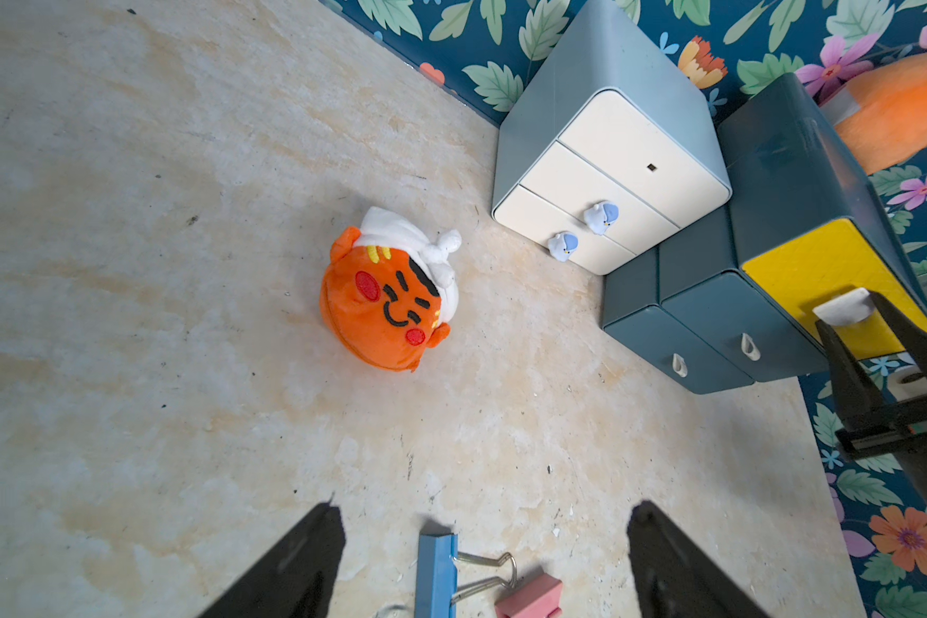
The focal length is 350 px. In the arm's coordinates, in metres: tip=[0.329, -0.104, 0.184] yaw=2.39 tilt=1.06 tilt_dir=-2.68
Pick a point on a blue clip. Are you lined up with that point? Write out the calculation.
Blue clip: at (436, 581)
Going straight down, the gripper lands at: (346, 517)
Error right in the image: about 0.059 m
Error up in the image: about -0.035 m
Image right, in the arm's axes = (cos(yaw), sin(yaw)) = (cos(2.39), sin(2.39)) = (-0.731, 0.683)
Image up, in the arm's axes = (-sin(yaw), cos(yaw)) = (-0.683, -0.731)
Move = error right * image right + error up * image up = 0.059 * (-0.731, 0.683) + (-0.035) * (-0.683, -0.731) = (-0.019, 0.066) m
Target = tip + move = (0.329, -0.104) + (-0.019, 0.066) = (0.310, -0.038) m
Length of the move = sqrt((-0.019)^2 + 0.066^2) = 0.069 m
Lined up (within 0.02 m)? 0.069 >= 0.02, so no
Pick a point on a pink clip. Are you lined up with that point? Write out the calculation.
Pink clip: at (530, 602)
Going straight down, the gripper lands at: (346, 517)
Error right in the image: about 0.134 m
Error up in the image: about -0.051 m
Image right, in the arm's axes = (cos(yaw), sin(yaw)) = (cos(2.39), sin(2.39)) = (-0.731, 0.683)
Image up, in the arm's axes = (-sin(yaw), cos(yaw)) = (-0.683, -0.731)
Move = error right * image right + error up * image up = 0.134 * (-0.731, 0.683) + (-0.051) * (-0.683, -0.731) = (-0.063, 0.129) m
Target = tip + move = (0.329, -0.104) + (-0.063, 0.129) = (0.266, 0.025) m
Length of the move = sqrt((-0.063)^2 + 0.129^2) = 0.144 m
Lined up (within 0.02 m)? 0.144 >= 0.02, so no
